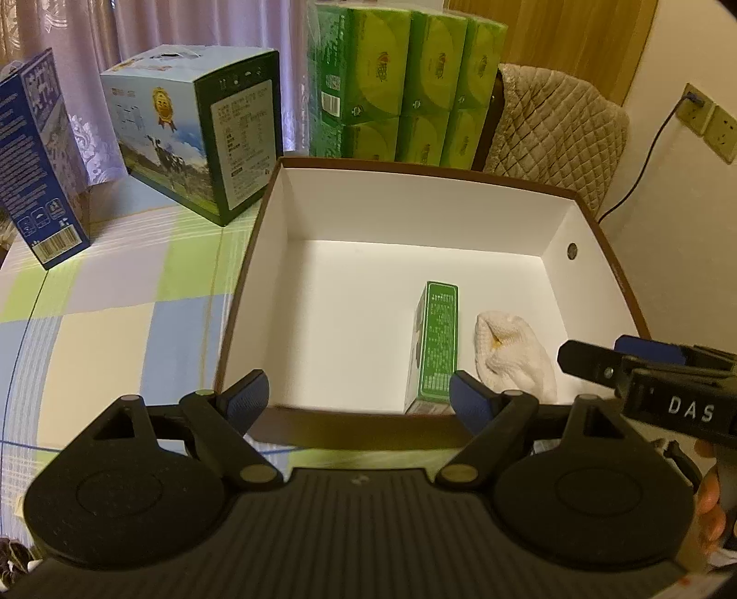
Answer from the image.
nearer to lens (the point at (461, 141) / the point at (327, 180)): point at (327, 180)
the point at (634, 244) range from camera (centimetres): 62.2
the point at (495, 192) distance from lens (centimetres): 34.5
